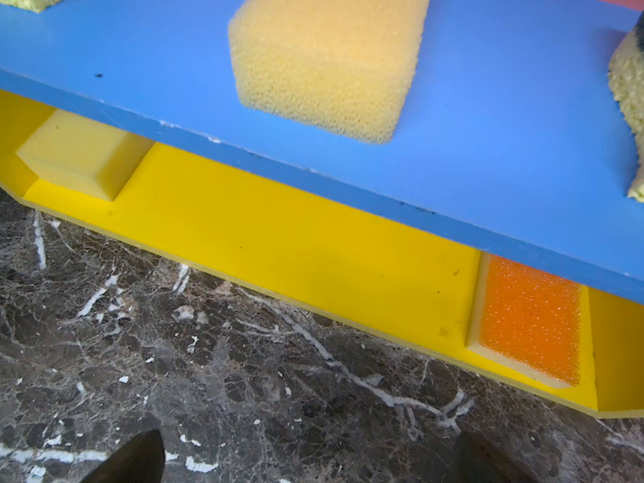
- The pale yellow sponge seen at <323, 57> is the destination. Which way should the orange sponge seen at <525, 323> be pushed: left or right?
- left
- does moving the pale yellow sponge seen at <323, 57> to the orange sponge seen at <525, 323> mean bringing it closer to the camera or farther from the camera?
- farther
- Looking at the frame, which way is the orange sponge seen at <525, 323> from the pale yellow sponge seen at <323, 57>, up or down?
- down
